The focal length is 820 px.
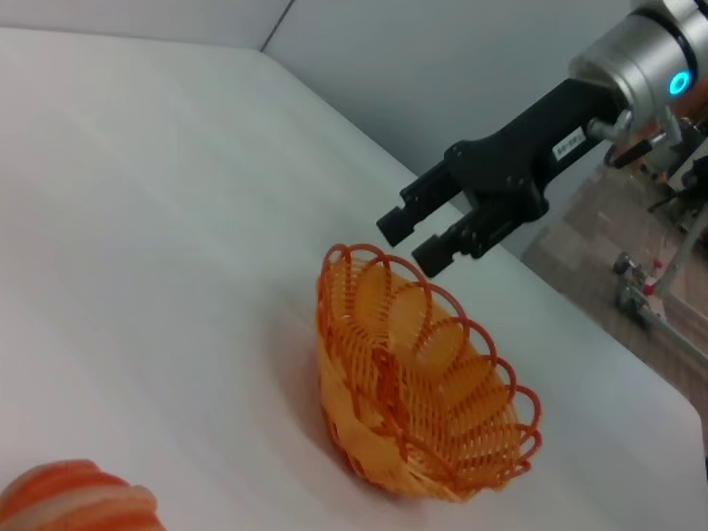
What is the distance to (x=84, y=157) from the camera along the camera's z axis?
462mm

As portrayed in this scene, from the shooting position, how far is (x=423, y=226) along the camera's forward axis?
0.72 meters

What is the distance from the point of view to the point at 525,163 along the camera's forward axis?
1.395 ft

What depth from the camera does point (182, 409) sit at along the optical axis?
1.134ft

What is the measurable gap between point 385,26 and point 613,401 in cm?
41.4

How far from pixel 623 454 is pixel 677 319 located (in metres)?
3.15

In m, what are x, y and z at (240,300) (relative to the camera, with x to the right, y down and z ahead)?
(-0.061, 0.019, 0.442)

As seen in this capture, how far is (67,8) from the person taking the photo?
568 millimetres

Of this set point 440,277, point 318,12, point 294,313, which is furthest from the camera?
point 318,12

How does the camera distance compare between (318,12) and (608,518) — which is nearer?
(608,518)

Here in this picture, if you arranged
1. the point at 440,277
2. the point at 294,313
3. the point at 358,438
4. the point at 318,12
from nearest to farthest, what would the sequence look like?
the point at 358,438
the point at 294,313
the point at 440,277
the point at 318,12

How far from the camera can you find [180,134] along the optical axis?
566 mm

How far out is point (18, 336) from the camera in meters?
0.32

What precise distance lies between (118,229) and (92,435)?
146 mm

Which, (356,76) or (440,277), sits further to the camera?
(356,76)

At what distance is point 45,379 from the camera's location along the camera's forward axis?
0.31m

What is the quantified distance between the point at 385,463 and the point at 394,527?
0.124 feet

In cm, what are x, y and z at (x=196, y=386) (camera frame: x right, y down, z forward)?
(-6.9, 5.3, 36.3)

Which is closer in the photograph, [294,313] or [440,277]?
[294,313]

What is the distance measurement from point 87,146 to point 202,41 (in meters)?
0.29

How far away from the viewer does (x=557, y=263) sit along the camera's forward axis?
312.8 cm

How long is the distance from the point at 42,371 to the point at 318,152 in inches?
16.83

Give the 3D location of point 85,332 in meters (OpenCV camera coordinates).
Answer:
(-0.112, 0.028, 0.348)
